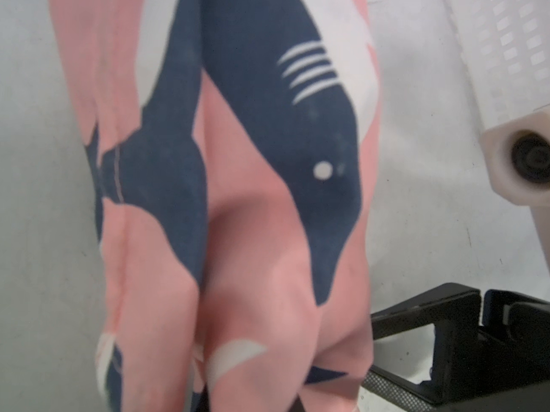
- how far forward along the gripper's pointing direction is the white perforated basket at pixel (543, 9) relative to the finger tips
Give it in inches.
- 6.7 in
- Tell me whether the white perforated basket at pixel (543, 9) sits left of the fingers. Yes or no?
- no
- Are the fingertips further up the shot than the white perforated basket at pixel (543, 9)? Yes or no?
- no
